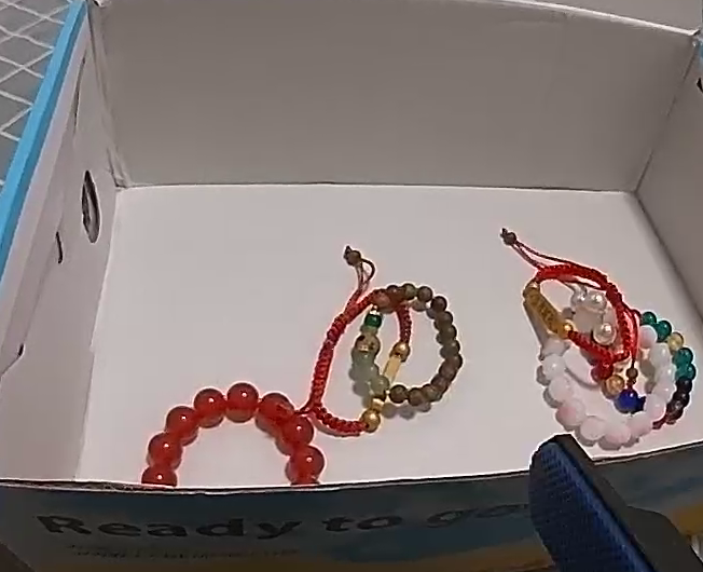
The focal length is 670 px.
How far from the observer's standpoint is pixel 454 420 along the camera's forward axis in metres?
0.282

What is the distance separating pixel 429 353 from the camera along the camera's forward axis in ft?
0.989

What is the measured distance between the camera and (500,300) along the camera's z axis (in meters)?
0.330

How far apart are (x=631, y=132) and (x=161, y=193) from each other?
27.8cm

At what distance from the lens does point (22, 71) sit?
424mm

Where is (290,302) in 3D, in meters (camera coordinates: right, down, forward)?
(-0.029, 0.008, 0.312)

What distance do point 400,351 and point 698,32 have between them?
0.250m

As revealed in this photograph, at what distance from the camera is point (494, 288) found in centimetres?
33.4

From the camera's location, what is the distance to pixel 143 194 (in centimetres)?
34.6

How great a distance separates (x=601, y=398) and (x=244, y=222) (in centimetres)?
20.0

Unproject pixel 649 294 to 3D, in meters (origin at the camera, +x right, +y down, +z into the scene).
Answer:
(0.169, 0.005, 0.348)

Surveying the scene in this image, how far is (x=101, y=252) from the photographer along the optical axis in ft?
0.993

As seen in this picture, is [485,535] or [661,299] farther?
[661,299]

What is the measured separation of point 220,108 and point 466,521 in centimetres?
23.6

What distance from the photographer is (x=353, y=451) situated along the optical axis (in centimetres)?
26.6

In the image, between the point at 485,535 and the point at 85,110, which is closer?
the point at 485,535

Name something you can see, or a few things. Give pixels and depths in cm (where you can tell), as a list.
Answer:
- red cord [339,355]
- open cardboard box [374,80]: 32.3 cm
- brown bead bracelet [423,355]
- red bead bracelet [239,431]

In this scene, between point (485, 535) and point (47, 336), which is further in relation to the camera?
point (47, 336)
